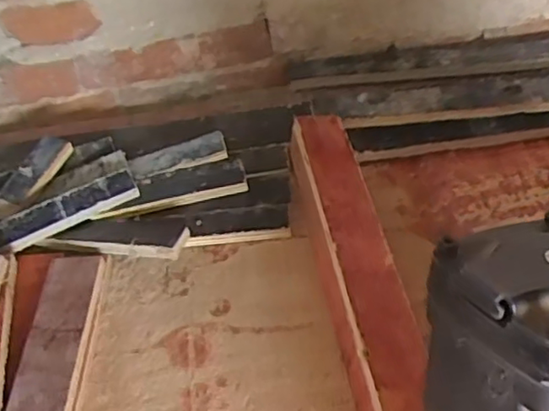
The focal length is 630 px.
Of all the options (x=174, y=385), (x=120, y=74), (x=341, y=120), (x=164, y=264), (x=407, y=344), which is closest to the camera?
(x=407, y=344)

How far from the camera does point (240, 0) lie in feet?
2.43

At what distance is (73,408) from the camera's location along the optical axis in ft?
1.66

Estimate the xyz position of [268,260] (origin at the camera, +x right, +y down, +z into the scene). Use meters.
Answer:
(-0.006, 0.054, 0.618)

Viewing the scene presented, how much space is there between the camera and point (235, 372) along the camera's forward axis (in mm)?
538

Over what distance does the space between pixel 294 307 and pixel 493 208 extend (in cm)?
23.5

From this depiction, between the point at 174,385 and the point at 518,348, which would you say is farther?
the point at 174,385

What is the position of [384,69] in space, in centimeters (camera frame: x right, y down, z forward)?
(14.0, -17.2, 79.7)

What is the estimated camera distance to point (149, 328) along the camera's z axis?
1.869 ft

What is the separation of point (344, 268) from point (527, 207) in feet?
0.77

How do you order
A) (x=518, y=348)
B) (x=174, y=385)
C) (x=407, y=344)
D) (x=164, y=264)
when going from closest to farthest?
(x=518, y=348)
(x=407, y=344)
(x=174, y=385)
(x=164, y=264)

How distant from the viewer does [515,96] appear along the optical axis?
705 millimetres

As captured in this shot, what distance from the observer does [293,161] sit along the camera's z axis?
2.224ft

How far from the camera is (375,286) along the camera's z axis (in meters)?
0.52

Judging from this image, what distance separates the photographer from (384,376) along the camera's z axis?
0.46 metres

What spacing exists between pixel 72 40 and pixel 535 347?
2.187 feet

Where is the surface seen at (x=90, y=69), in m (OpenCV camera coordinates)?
(-0.222, -0.164, 0.770)

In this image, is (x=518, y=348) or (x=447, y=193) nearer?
(x=518, y=348)

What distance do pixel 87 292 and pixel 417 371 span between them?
0.967 feet

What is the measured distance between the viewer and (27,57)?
29.36 inches

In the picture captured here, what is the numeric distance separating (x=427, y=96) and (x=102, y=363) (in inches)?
17.24

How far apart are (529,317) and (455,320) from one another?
0.03 m

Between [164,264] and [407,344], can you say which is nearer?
[407,344]
